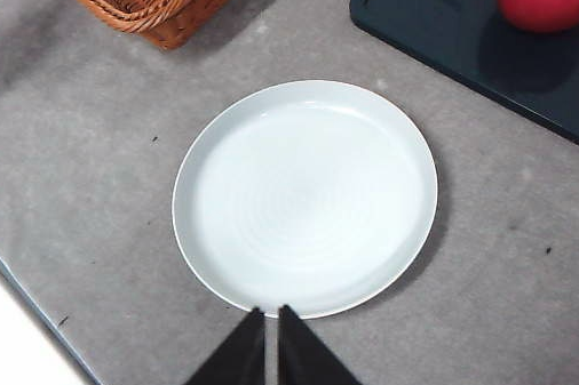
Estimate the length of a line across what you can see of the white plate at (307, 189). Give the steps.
True size ≈ 18.4 cm
Opposite edges: (173, 199), (436, 199)
Size in pixels = 436 − 173 = 263 px
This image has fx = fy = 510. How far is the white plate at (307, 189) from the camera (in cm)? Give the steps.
Depth = focal length × true size / size in pixels = 510 × 18.4 / 263 = 35.7 cm
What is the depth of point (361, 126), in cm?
38.4
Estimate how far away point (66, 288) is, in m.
0.382
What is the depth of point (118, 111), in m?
0.449
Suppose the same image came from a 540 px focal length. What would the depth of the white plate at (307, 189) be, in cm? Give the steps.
Depth = focal length × true size / size in pixels = 540 × 18.4 / 263 = 37.8 cm
